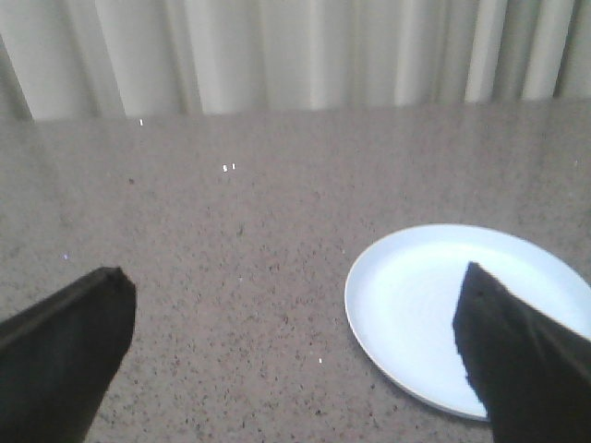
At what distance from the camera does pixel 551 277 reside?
374mm

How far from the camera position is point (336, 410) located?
0.298 meters

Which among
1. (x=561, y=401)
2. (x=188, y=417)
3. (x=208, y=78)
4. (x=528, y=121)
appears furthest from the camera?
(x=208, y=78)

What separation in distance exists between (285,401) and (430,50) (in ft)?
1.814

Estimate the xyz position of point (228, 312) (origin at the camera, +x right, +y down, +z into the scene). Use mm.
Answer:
(-56, 92, 373)

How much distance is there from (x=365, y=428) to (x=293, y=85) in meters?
0.538

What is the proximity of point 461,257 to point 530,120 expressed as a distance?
1.070ft

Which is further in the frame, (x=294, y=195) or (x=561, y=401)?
(x=294, y=195)

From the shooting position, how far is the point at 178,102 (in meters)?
0.743

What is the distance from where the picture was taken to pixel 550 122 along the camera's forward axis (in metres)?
0.622

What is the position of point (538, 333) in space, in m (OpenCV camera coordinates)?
(0.040, 0.022, 0.075)

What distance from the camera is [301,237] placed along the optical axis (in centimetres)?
44.7

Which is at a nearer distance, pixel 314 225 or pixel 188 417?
pixel 188 417

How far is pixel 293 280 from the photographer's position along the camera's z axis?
0.399 m

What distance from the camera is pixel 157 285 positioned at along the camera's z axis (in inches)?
15.94

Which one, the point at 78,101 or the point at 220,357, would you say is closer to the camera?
the point at 220,357

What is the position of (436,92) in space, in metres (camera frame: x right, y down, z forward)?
(0.220, -0.171, 0.716)

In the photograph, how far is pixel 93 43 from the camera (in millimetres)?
688

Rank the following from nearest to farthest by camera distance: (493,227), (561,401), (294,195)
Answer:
(561,401) < (493,227) < (294,195)

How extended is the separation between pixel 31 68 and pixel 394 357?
0.689 m

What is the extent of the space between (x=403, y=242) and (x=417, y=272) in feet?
0.099

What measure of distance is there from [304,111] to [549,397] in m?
0.666

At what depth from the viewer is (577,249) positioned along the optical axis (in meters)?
0.410
